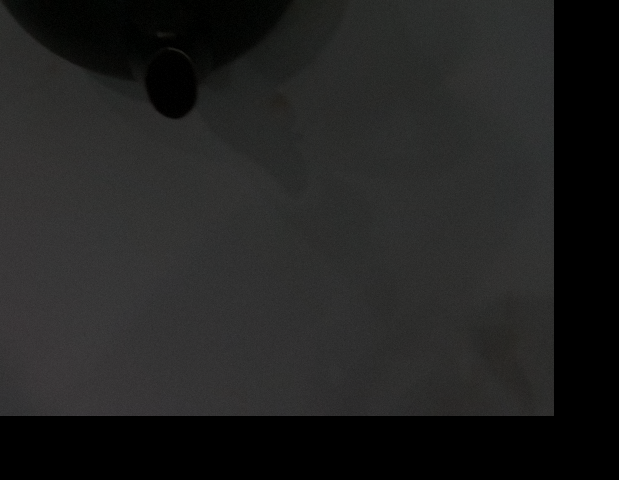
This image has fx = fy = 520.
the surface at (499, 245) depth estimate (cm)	20.4
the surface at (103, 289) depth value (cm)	20.2
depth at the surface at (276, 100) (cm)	22.3
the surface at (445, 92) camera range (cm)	22.3
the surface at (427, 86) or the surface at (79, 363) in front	surface at (79, 363)
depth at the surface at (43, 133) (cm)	22.1
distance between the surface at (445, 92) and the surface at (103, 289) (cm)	16.0
